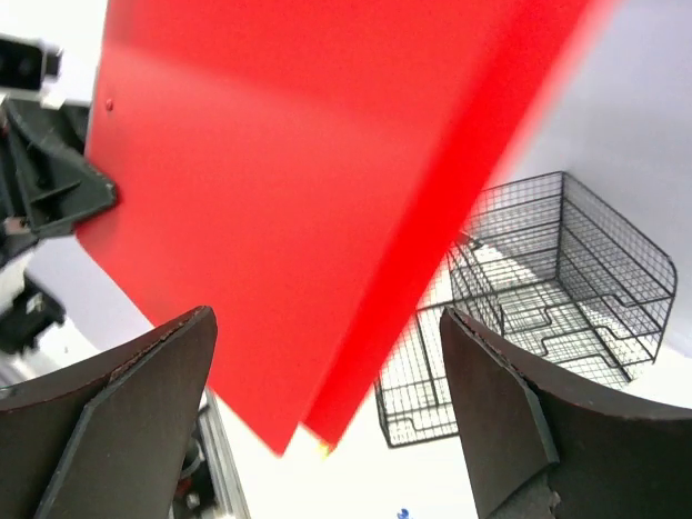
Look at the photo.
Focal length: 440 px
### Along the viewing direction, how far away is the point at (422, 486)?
Roughly 63.0 cm from the viewpoint.

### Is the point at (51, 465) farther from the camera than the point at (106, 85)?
no

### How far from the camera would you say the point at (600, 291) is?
It's roughly 78.5 cm from the lens.

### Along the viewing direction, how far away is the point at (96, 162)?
The point at (96, 162) sits about 29.6 cm away.

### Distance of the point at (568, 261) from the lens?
The camera is 83.8 cm from the point at (568, 261).

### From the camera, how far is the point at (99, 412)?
7.9 cm, roughly.

